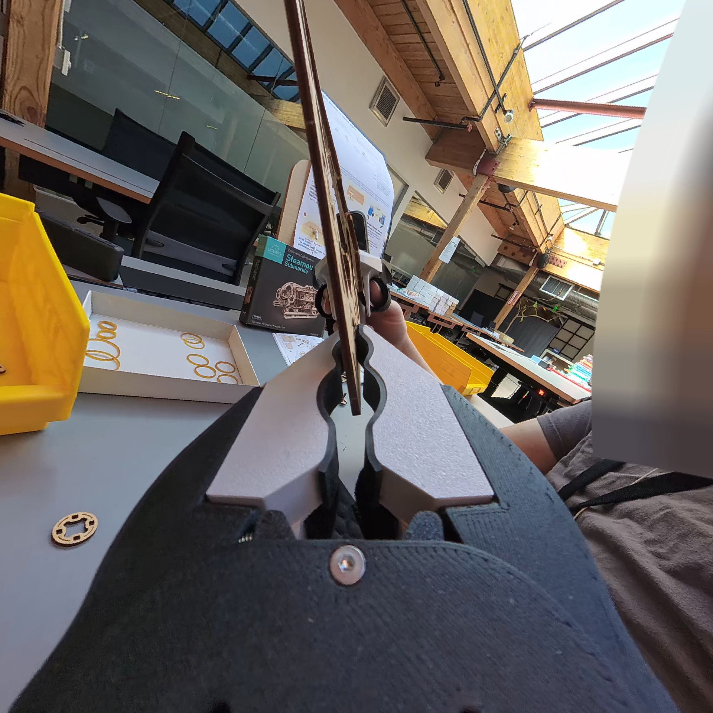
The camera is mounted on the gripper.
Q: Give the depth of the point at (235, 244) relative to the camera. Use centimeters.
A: 145.3 cm.
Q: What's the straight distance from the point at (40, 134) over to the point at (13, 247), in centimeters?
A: 179.9 cm.
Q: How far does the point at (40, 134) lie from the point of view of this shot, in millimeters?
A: 1426 mm.
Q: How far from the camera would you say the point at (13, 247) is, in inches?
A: 13.8 in.
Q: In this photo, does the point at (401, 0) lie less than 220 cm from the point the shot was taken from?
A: No.
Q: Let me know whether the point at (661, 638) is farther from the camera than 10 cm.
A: Yes.
